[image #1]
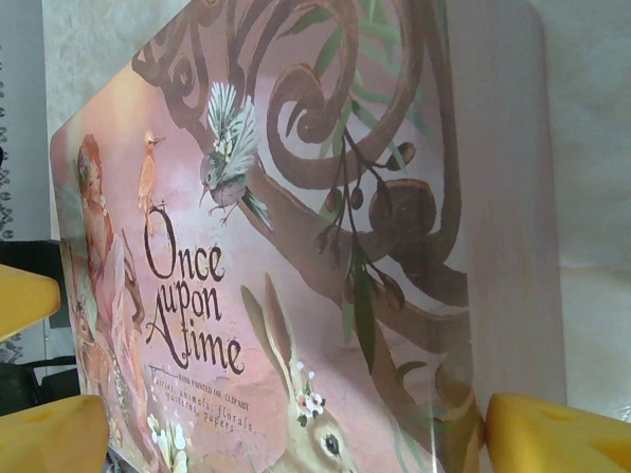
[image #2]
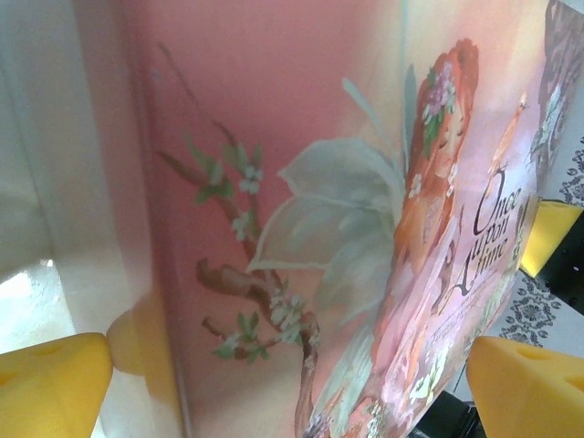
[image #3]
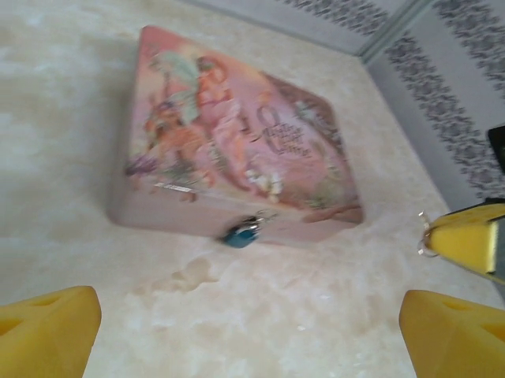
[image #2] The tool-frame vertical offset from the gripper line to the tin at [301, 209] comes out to 43mm up.
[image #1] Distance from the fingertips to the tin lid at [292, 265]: 34mm.
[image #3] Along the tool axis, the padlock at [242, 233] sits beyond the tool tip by 175mm.
